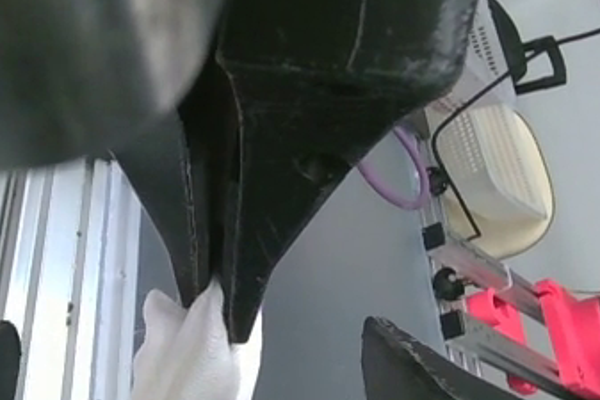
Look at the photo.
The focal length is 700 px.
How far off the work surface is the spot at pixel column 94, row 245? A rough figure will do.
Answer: approximately 0 mm
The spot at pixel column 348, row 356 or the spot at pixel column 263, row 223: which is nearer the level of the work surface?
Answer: the spot at pixel column 348, row 356
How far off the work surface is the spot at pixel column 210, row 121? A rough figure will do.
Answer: approximately 265 mm
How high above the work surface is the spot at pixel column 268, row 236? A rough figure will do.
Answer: approximately 257 mm
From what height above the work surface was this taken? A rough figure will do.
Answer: approximately 329 mm
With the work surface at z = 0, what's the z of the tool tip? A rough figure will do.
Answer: approximately 228 mm
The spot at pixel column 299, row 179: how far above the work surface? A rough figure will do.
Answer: approximately 273 mm
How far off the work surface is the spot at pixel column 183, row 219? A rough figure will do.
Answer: approximately 245 mm
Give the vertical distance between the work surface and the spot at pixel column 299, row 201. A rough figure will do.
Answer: approximately 269 mm
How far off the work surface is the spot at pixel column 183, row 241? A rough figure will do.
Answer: approximately 239 mm
